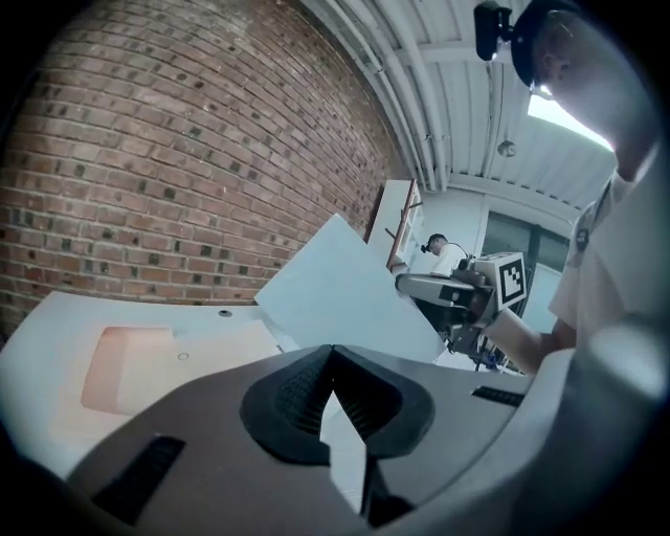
Input: Looking at this photo, is the spot at (x=266, y=192) or the spot at (x=374, y=235) farther from where the picture was taken?
A: the spot at (x=374, y=235) B: the spot at (x=266, y=192)
Output: A
Input: Between the paper at (x=345, y=298) and the spot at (x=310, y=226), how far is it?
A: 0.777 metres B: 0.317 metres C: 0.496 metres
Output: A
Input: Which of these two is further from the camera: the spot at (x=310, y=226), the paper at (x=345, y=298)?
A: the paper at (x=345, y=298) B: the spot at (x=310, y=226)
Output: B
